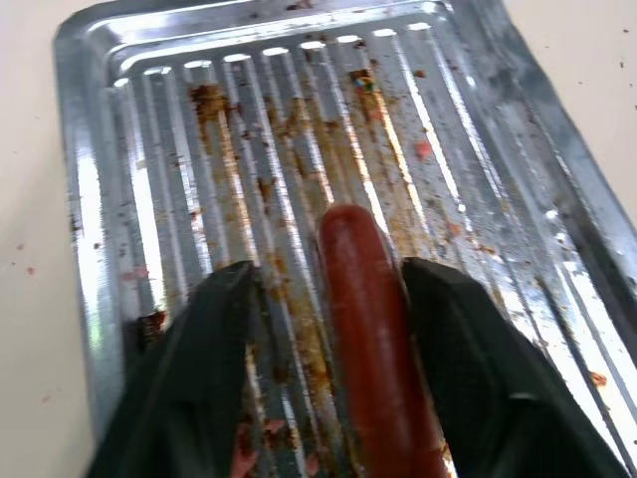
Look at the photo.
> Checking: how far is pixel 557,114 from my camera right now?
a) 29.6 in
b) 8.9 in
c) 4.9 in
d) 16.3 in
c) 4.9 in
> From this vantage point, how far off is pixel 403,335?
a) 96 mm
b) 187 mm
a) 96 mm
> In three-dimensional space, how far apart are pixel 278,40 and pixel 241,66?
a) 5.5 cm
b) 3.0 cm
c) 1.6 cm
c) 1.6 cm
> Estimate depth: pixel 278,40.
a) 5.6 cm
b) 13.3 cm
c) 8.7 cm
b) 13.3 cm
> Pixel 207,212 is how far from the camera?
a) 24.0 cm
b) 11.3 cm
b) 11.3 cm
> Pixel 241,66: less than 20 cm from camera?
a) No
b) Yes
b) Yes
